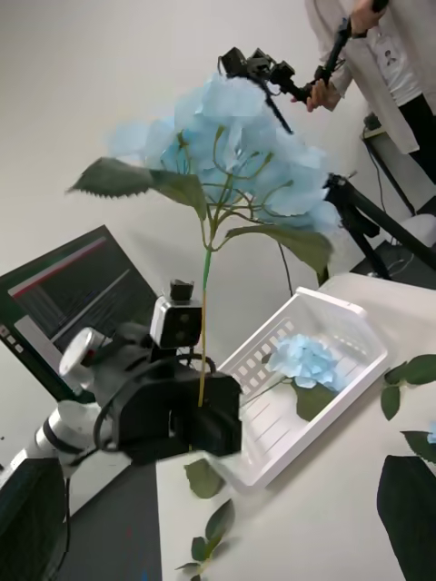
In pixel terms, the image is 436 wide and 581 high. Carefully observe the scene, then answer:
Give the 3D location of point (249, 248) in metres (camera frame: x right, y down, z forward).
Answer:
(0.219, -0.266, 2.189)

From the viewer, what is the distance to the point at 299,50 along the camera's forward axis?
2115 mm

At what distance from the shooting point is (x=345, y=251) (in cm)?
245.9

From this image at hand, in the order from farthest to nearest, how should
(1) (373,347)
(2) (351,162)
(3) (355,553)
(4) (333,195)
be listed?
(2) (351,162)
(4) (333,195)
(1) (373,347)
(3) (355,553)

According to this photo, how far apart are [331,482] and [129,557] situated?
1.91 m

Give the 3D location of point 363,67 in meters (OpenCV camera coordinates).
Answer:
(0.634, -0.947, 1.489)

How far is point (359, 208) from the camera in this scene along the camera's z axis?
107.2cm

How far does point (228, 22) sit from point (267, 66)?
51.10 inches

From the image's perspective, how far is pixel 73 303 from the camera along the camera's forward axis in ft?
3.42

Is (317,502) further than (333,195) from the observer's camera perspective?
No

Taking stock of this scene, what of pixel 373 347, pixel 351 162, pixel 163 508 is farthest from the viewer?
pixel 351 162

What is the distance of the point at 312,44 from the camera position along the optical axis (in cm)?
212.7

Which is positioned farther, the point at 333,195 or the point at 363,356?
the point at 333,195

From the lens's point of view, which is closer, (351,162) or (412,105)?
(412,105)

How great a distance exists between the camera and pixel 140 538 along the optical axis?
197.1 centimetres

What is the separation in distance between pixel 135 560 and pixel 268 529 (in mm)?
1754

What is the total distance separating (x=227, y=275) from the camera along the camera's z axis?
219.0 cm

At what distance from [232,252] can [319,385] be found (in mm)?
1551

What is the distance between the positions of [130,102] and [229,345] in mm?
1533

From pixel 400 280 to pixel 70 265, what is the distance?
1.80 m

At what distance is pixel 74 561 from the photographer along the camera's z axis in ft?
7.33

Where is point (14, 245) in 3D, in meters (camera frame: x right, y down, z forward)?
(-1.076, -0.250, 1.914)

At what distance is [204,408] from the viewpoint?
286 millimetres
